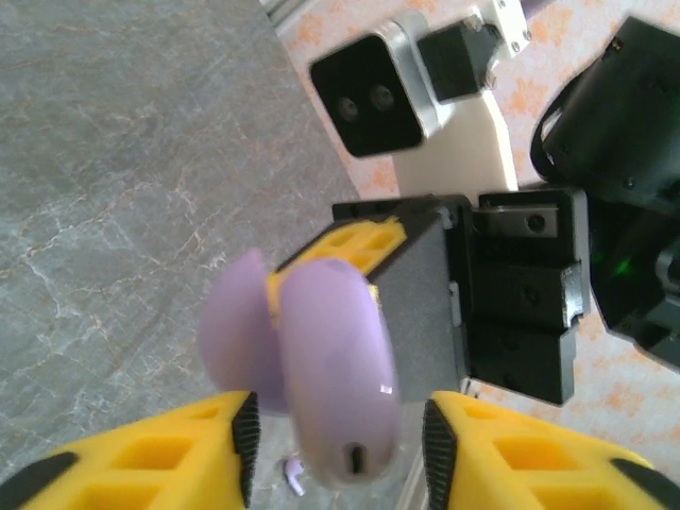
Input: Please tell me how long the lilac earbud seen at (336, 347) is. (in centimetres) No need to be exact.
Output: 4 centimetres
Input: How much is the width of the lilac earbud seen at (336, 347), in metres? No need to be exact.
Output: 0.02 metres
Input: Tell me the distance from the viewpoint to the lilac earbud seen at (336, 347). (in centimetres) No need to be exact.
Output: 7 centimetres
